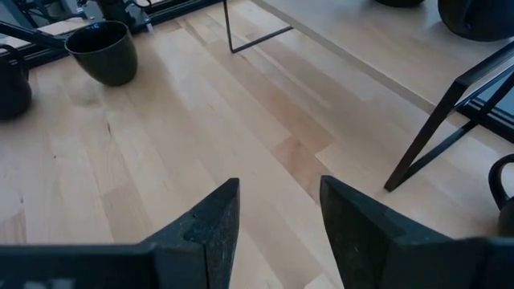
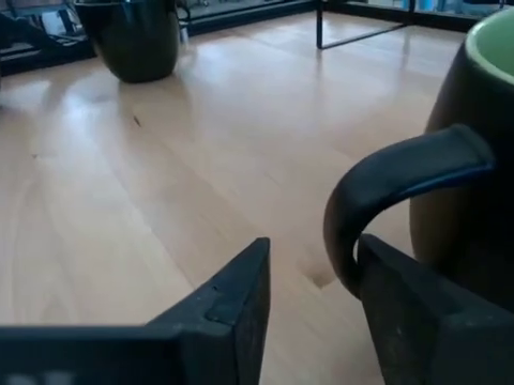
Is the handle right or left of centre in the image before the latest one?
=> right
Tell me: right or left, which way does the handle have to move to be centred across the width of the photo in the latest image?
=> left
